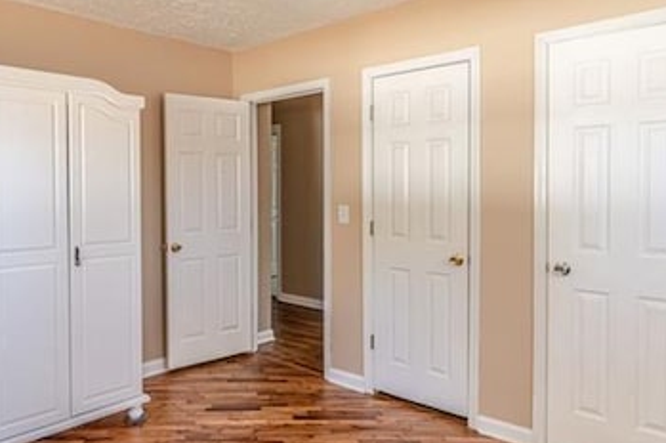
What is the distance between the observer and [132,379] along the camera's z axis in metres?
3.05

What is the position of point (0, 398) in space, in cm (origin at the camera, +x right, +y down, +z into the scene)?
(-161, 87, 244)

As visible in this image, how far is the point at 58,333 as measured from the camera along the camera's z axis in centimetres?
267

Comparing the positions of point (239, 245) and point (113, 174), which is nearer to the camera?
point (113, 174)

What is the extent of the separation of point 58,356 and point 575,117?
2846mm

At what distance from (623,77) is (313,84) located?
1.82 m

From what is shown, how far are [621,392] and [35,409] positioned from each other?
281 cm

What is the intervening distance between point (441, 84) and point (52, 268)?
94.5 inches

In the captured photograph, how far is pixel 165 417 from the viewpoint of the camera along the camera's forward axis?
313 centimetres

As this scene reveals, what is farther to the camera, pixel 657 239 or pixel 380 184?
pixel 380 184

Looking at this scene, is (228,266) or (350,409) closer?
(350,409)

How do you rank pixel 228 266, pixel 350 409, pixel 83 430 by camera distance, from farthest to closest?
pixel 228 266 > pixel 350 409 > pixel 83 430

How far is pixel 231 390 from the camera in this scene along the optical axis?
3.62 metres

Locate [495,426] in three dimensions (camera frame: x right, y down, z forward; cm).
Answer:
(82, 108, 320)

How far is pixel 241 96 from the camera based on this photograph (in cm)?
429

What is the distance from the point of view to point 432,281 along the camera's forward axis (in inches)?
135

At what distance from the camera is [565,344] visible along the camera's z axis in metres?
2.99

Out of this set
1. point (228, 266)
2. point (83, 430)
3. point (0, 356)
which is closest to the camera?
point (0, 356)

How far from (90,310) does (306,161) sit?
3.83m

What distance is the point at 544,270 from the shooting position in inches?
119

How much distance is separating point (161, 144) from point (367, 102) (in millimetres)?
1499

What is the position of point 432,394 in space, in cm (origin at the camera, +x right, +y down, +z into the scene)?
(55, 101, 347)

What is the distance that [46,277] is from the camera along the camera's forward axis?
8.54 feet
